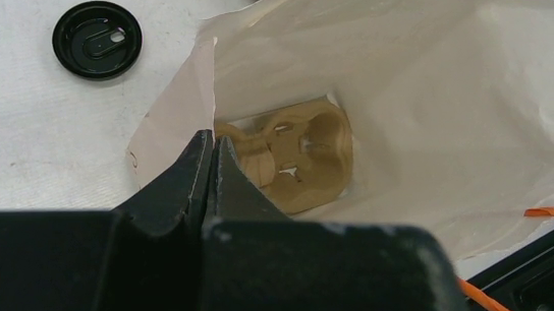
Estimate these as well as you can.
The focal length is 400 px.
In the real world, how wide is the black lid? A rough figure will do.
=> 9 cm.
